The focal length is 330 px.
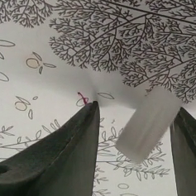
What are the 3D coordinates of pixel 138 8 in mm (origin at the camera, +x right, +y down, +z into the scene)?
(15, -33, 118)

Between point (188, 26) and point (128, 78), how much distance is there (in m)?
0.036

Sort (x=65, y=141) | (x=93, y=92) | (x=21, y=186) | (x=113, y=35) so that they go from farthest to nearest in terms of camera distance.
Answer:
1. (x=93, y=92)
2. (x=113, y=35)
3. (x=65, y=141)
4. (x=21, y=186)

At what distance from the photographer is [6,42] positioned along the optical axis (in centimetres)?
13.7

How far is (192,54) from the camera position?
0.129 meters

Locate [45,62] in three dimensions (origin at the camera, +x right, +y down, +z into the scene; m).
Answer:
(-0.022, -0.015, 0.142)

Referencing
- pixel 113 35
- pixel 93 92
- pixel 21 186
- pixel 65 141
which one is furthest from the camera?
pixel 93 92

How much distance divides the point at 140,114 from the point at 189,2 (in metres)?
0.051

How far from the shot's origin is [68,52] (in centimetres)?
13.6

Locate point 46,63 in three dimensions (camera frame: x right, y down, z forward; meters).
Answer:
(-0.022, -0.015, 0.142)

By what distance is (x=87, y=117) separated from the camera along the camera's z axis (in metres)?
0.126

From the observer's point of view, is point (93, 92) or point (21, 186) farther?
point (93, 92)

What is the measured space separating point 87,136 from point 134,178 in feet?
0.291

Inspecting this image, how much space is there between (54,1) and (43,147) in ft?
0.181

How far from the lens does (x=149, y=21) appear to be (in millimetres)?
121

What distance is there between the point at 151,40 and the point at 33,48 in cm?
4.9

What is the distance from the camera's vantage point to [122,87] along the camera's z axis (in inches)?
5.76

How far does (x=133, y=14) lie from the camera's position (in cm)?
12.0

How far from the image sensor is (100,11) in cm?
12.1

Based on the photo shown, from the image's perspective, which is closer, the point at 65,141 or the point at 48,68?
the point at 65,141

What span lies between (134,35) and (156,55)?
0.52 inches

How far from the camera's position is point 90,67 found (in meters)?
0.141
